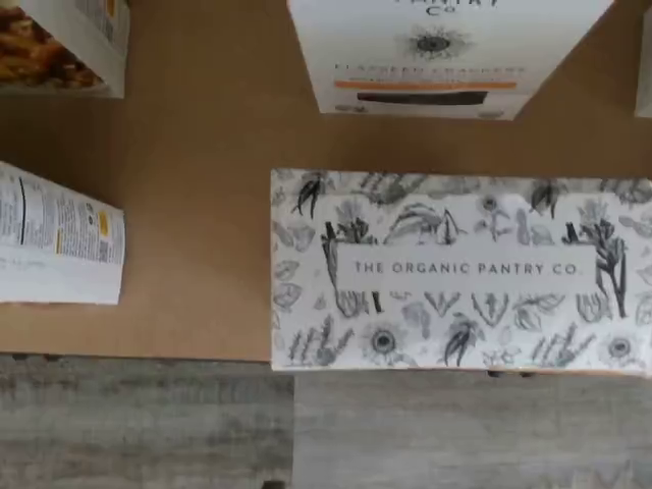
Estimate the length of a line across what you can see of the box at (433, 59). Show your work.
True size ≈ 11.7 cm
Opposite edges: (306, 59), (562, 59)
Size in pixels = 562 - 306 = 256 px
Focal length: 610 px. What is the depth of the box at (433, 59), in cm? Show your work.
Distance from the camera = focal length * true size / size in pixels = 610 * 11.7 / 256 = 27.9 cm
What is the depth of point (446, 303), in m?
0.187
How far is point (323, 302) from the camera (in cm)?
19.0
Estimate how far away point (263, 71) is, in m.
0.386
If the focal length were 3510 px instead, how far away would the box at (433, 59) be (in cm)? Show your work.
Distance from the camera = focal length * true size / size in pixels = 3510 * 11.7 / 256 = 160.4 cm
